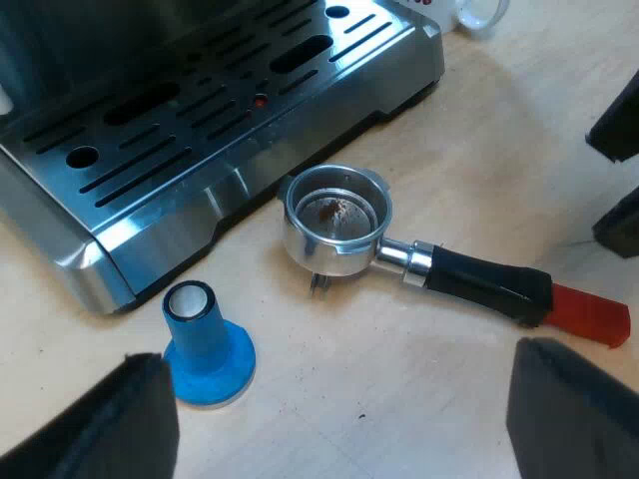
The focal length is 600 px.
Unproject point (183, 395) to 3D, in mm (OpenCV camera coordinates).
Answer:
(-76, 74, 319)

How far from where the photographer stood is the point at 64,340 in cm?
35.2

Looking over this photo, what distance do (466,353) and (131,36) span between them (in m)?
0.300

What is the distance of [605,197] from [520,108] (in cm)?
10.4

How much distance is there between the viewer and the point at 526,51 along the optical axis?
1.731ft

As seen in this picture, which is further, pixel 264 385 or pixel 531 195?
pixel 531 195

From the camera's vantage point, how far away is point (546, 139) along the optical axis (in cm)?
45.9

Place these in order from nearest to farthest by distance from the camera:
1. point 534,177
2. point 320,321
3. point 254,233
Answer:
point 320,321
point 254,233
point 534,177

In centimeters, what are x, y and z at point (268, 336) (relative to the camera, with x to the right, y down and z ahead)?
(-3.5, 4.8, 35.3)

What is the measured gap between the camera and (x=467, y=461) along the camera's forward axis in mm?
309

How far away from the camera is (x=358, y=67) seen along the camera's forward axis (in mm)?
419

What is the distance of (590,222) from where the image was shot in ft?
1.339

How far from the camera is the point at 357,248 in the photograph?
12.47 inches

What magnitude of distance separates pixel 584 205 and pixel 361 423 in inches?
8.75

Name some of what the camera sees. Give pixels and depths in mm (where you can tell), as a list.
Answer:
- blue tamper [205,345]: 297 mm
- white mug [481,12]
- metal holder [334,220]: 350 mm

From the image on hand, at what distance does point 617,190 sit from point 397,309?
188 mm

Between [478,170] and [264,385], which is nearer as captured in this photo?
[264,385]

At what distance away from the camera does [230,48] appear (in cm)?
43.3
